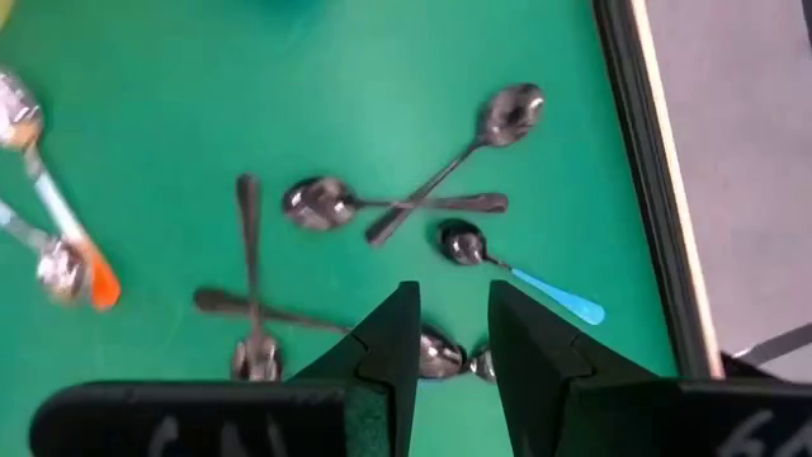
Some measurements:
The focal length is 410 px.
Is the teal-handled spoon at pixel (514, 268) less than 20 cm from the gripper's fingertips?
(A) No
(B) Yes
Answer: A
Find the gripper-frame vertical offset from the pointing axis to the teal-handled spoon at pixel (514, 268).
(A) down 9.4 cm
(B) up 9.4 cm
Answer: A
